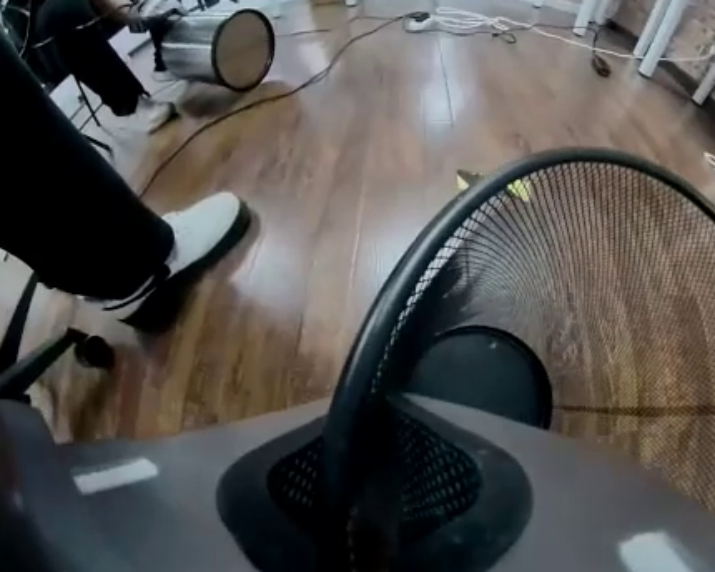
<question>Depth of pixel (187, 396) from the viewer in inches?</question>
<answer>9.0 inches</answer>
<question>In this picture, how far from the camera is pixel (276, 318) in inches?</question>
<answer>9.6 inches</answer>
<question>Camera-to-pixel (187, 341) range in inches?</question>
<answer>10.0 inches</answer>
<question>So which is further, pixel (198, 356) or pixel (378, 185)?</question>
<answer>Pixel (378, 185)</answer>
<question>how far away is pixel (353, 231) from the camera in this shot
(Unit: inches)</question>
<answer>10.6 inches</answer>
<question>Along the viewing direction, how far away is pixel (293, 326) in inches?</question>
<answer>9.3 inches</answer>
